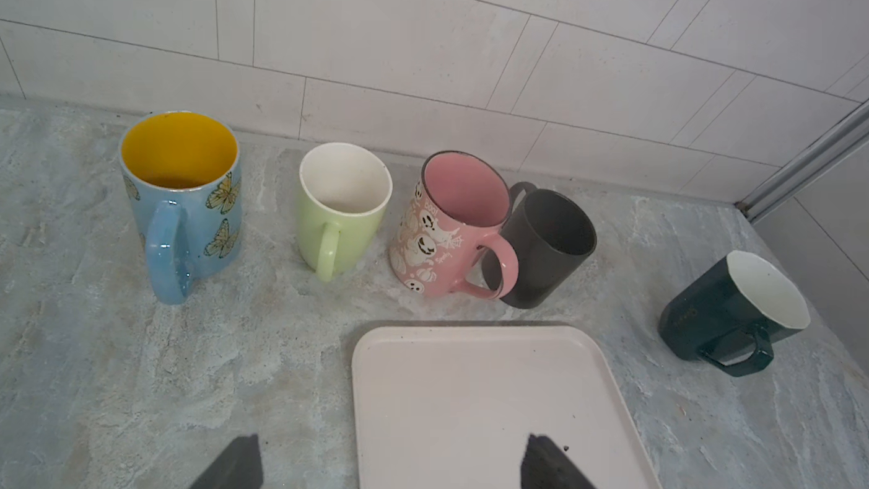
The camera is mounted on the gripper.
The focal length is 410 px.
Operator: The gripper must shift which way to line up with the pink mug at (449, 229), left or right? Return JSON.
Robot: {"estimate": "right"}
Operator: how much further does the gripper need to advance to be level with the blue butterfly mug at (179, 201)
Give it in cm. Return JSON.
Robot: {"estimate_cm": 21.3}
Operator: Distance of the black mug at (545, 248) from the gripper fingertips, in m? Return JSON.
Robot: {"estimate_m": 0.331}
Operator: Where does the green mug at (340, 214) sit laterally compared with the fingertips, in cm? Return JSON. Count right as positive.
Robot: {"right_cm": -3.7}
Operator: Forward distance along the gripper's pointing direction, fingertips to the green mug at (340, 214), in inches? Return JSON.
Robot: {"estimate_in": 9.5}
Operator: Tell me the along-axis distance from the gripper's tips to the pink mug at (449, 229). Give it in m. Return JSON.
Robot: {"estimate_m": 0.253}
